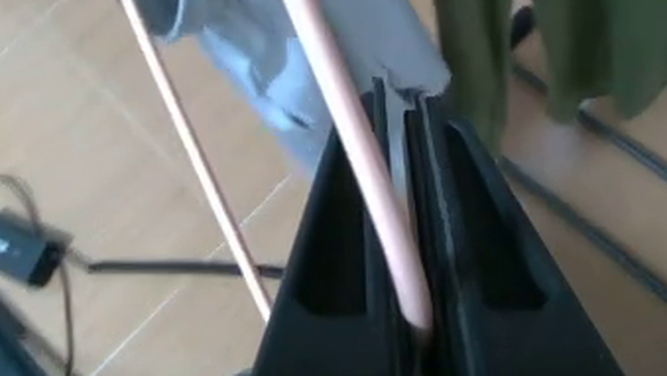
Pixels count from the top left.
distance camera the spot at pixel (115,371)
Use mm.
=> 1240 mm.
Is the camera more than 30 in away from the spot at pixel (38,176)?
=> Yes.
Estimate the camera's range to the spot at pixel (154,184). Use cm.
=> 132.9 cm.
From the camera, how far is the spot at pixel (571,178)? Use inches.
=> 41.2 in.
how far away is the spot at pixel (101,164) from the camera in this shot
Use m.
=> 1.382 m.
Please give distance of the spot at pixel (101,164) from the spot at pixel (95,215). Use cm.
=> 11.2 cm.
